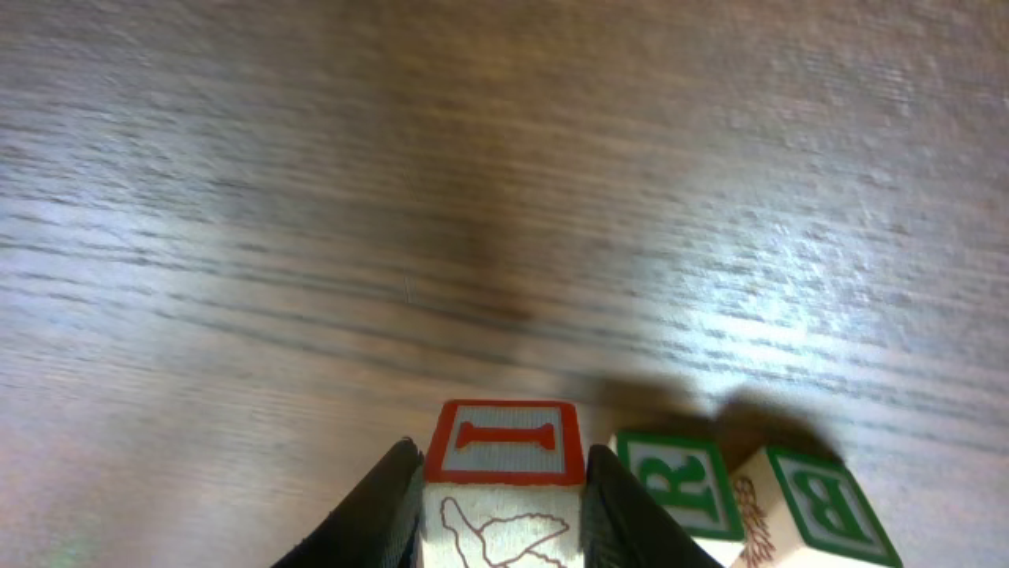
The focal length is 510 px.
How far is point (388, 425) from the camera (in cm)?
14.8
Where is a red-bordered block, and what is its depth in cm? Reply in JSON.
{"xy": [506, 442], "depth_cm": 9.3}
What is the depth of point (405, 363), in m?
0.132
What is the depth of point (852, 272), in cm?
10.8
